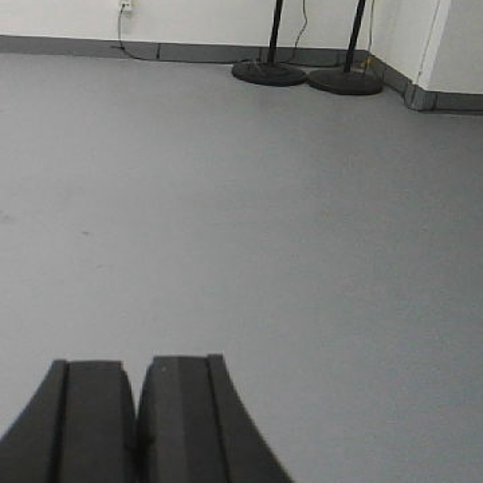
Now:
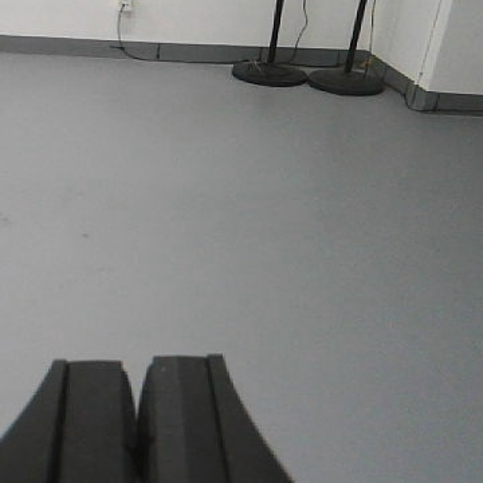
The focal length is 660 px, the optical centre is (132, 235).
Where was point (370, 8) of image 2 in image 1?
[370, 8]
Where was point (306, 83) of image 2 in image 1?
[306, 83]
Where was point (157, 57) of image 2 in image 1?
[158, 56]
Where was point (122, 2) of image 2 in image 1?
[123, 2]
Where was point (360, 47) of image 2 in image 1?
[359, 47]
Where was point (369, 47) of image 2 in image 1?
[368, 47]
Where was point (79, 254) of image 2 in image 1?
[80, 251]
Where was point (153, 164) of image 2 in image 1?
[153, 162]
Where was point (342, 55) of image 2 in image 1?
[341, 55]
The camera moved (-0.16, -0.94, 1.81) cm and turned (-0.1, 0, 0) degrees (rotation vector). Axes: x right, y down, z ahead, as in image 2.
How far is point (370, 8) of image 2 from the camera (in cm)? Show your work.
In image 1: (370, 8)
Lens distortion: small
Without the rotation = (370, 8) rotated by (0.1, 0, 0) degrees = (370, 7)
Disparity in y = 7 - 8 = -1 px, too small to triangulate
Depth by eye ≈ 346.5 cm
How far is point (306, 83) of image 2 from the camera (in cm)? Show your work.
In image 1: (306, 83)
Lens distortion: small
Without the rotation = (306, 83) rotated by (0.1, 0, 0) degrees = (306, 82)
Disparity in y = 82 - 83 = -1 px, too small to triangulate
Depth by eye ≈ 336.3 cm
